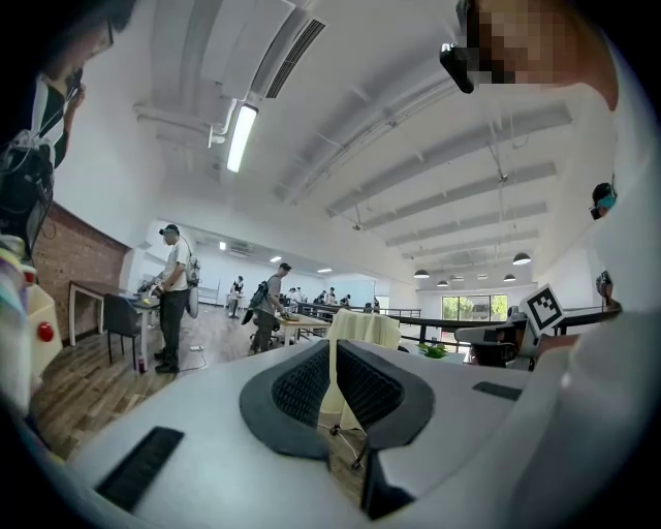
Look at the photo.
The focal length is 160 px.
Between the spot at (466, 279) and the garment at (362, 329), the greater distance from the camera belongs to the spot at (466, 279).
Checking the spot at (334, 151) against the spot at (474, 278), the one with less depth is the spot at (334, 151).
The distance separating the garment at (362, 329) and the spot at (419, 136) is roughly 3.07 metres.
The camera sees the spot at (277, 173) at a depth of 2.97 metres.
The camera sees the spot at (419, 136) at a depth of 2.01 metres.
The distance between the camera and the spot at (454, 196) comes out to 3.21 metres.
